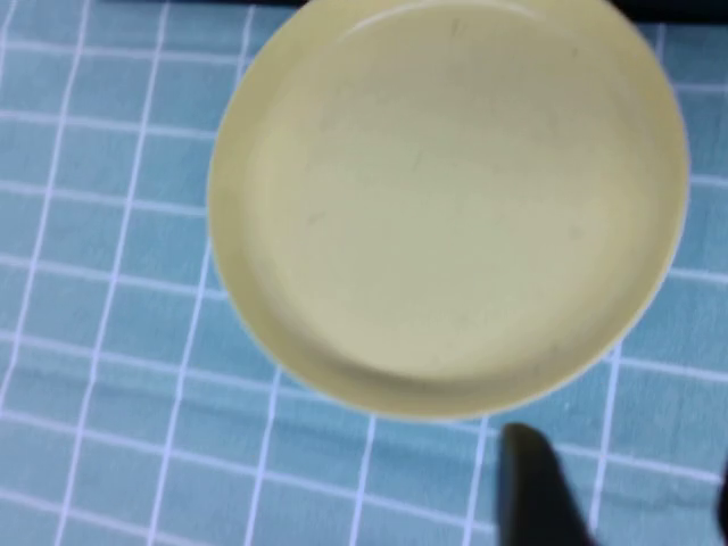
camera to the spot at pixel x=196, y=304 distance pls 14.9 inches
How far is the spot at pixel x=362, y=142 away from the spot at pixel x=447, y=55? 2.3 inches
Point to the plate. x=449, y=205
